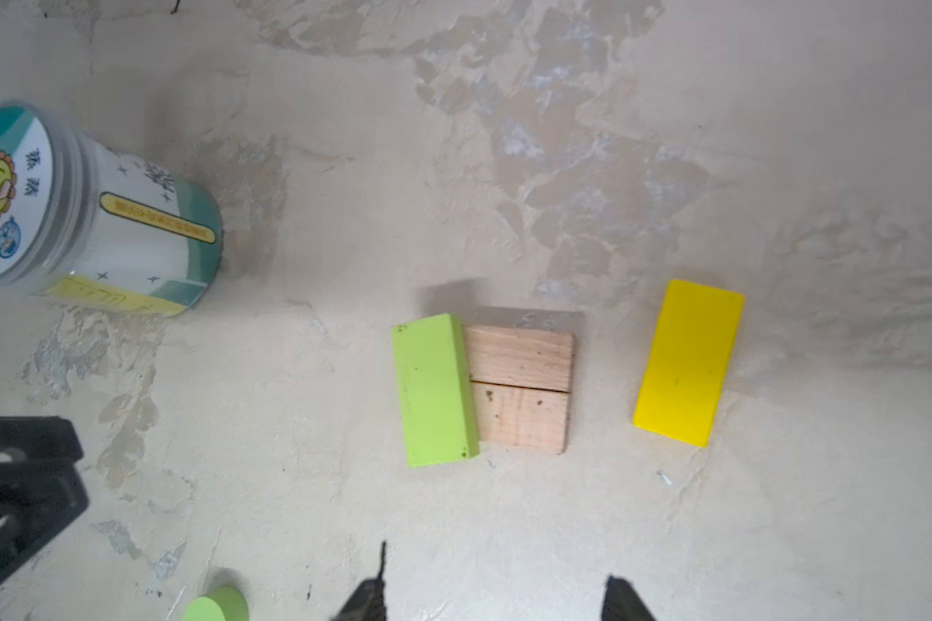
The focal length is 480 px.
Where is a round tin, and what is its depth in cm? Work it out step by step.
Position in the image: (69, 207)
Edge pixels: (66, 297), (95, 140)
Apparent size = sqrt((95 - 66)^2 + (297 - 140)^2) = 160 px
True size: about 7.1 cm
Depth = focal length * true size / apparent size = 480 * 7.1 / 160 = 21.3 cm
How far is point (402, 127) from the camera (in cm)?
25.8
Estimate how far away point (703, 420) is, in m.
0.191
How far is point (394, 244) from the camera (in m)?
0.253
